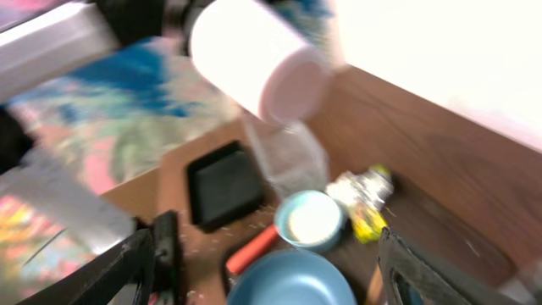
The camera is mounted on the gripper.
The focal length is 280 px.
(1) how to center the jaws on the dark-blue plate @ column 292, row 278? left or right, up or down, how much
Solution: 39 mm to the right, 319 mm down
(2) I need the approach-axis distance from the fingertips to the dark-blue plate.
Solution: 263 mm
